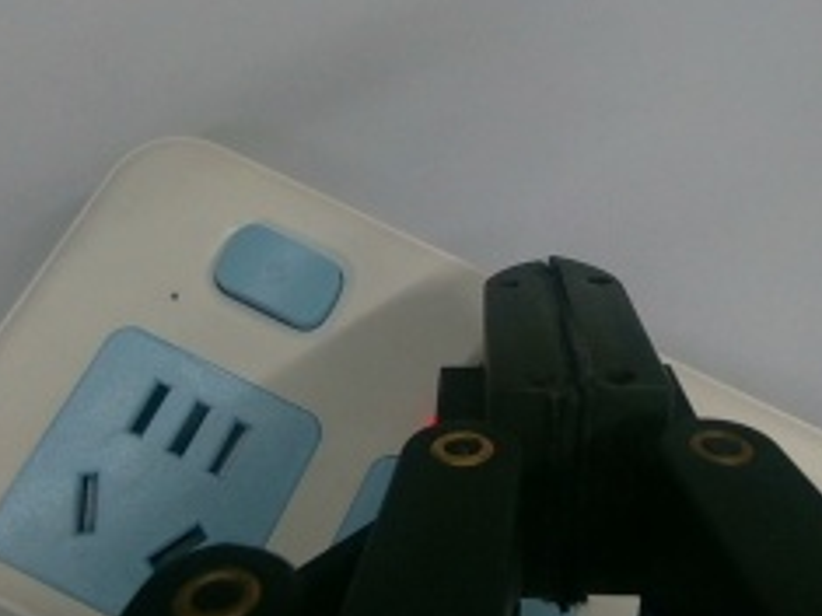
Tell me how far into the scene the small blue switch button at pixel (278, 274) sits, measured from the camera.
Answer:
~113 millimetres
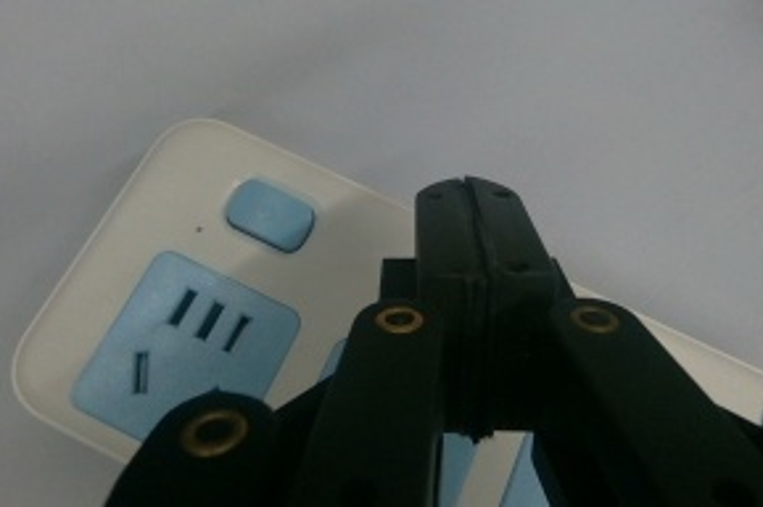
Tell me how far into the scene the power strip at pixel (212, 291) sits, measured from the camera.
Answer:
~118 millimetres
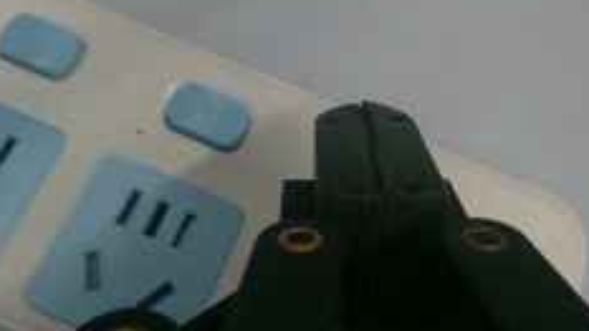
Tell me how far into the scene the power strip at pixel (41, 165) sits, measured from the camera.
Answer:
~115 millimetres
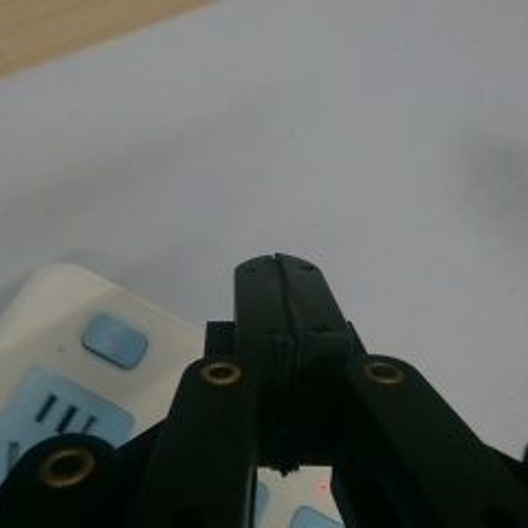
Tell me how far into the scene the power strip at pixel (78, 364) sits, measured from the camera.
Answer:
~136 millimetres
